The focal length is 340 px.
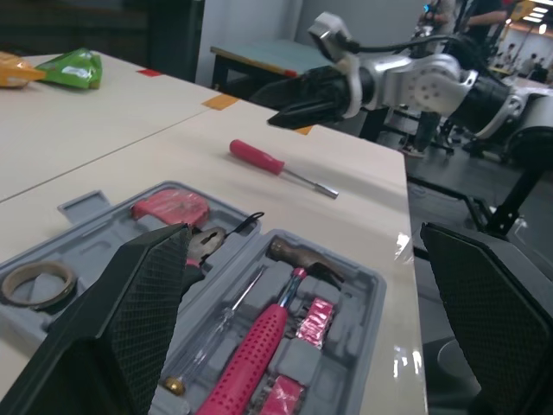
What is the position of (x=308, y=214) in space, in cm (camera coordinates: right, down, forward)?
(3.6, 0.7, 41.3)

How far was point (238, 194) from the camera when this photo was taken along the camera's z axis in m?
0.41

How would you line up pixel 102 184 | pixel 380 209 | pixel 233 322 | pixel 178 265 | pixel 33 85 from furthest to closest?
pixel 33 85 > pixel 380 209 > pixel 102 184 > pixel 233 322 > pixel 178 265

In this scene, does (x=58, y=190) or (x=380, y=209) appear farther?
(x=380, y=209)

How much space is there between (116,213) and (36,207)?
0.08 m

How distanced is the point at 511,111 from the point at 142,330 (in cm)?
42.5

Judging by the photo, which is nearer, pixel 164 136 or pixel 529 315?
pixel 529 315

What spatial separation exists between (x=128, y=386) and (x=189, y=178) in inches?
14.52

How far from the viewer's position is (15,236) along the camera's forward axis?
0.27m

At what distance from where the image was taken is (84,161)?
1.283ft

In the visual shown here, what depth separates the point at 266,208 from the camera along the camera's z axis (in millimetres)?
400

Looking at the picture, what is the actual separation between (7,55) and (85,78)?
4.03 inches

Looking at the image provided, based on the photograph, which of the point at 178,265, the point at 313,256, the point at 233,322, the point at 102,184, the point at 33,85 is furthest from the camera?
the point at 33,85

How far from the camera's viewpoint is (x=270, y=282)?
0.905 feet

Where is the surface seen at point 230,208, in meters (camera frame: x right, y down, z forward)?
(-0.050, -0.001, 0.346)

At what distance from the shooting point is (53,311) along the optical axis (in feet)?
0.69

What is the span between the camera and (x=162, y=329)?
0.08 m

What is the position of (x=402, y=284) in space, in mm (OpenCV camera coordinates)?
(125, 76, 348)

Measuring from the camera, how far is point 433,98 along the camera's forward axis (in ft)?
1.25

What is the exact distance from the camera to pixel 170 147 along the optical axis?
47.4 cm

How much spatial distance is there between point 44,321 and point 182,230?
0.17 m

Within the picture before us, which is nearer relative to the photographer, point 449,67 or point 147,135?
point 449,67

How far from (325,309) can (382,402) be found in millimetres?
72
